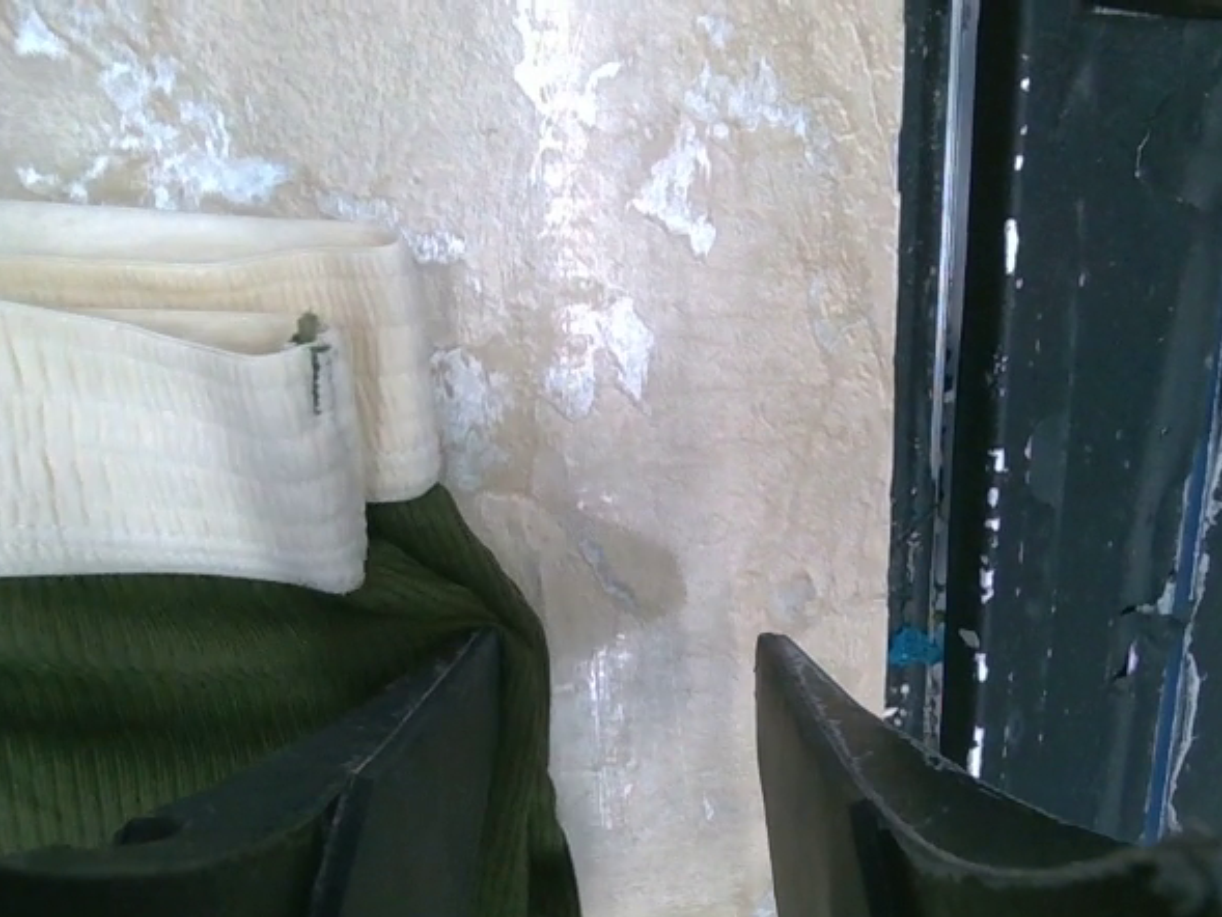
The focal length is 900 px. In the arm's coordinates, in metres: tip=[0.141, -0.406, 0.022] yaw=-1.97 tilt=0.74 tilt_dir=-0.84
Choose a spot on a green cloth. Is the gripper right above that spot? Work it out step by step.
Green cloth: pixel (13, 706)
Spot straight below the gripper: (598, 623)
Offset right in the image ~ -0.085 m
Offset up in the image ~ 0.001 m
Image right, in the arm's axes = (cos(yaw), sin(yaw)) = (cos(-1.97), sin(-1.97)) = (-0.389, -0.921)
Image up, in the arm's axes = (-sin(yaw), cos(yaw)) = (0.921, -0.389)
Move = offset right * image right + offset up * image up = -0.085 * (-0.389, -0.921) + 0.001 * (0.921, -0.389) = (0.034, 0.078) m
Target = tip + move = (0.141, -0.406) + (0.034, 0.078) = (0.175, -0.328) m
Distance to move = sqrt(0.034**2 + 0.078**2) = 0.085 m
Lined up (within 0.02 m)? 0.085 >= 0.02, so no
